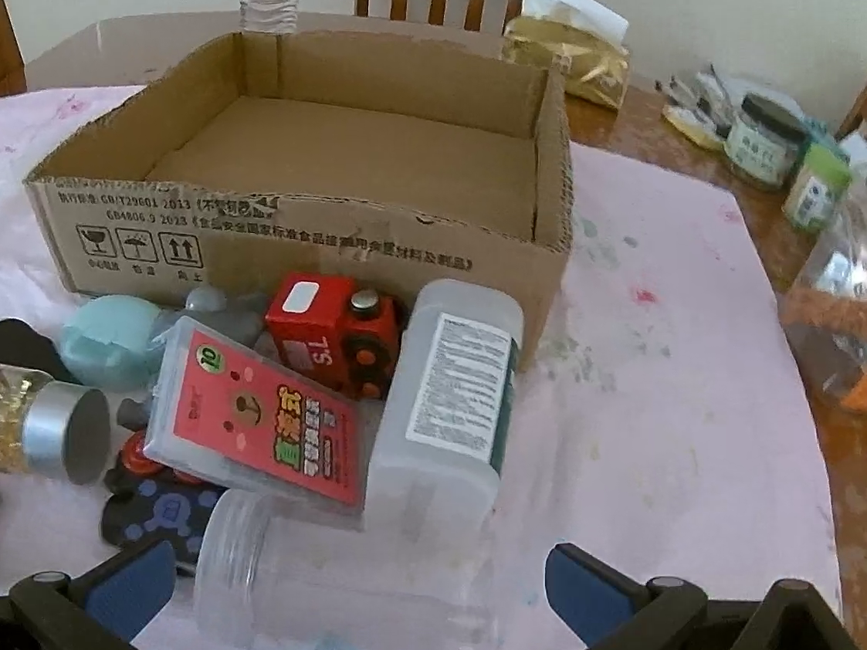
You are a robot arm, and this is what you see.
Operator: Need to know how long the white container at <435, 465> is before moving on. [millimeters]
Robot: It measures roughly 99mm.
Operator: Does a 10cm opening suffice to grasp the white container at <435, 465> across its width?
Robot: yes
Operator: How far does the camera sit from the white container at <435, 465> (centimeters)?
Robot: It's roughly 16.9cm from the lens.
